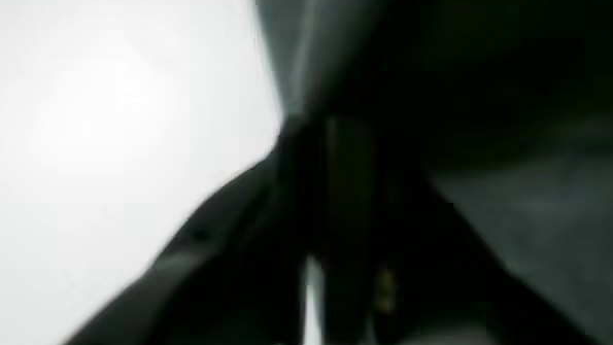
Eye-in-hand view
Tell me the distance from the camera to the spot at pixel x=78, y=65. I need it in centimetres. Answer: 15.6 cm
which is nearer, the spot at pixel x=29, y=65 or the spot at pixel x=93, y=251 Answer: The spot at pixel x=29, y=65
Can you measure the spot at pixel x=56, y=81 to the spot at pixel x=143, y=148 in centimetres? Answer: 2.9 cm
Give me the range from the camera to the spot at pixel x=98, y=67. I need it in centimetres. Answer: 15.5 cm
